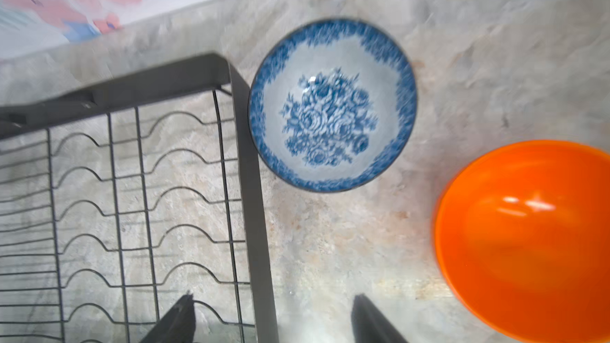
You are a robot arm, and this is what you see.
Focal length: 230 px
gripper needs to line up with the plain orange bowl seen at column 529, row 219. which way should it move sideways, left or right? Answer: Right
What sideways direction in this view does the blue floral bowl seen at column 333, row 98 need to be moved for it to be in line with the gripper? Answer: Left
Which way in the image, up or down, should the robot move the blue floral bowl seen at column 333, row 98 to put it at the plain orange bowl seen at column 529, row 219? Answer: Down
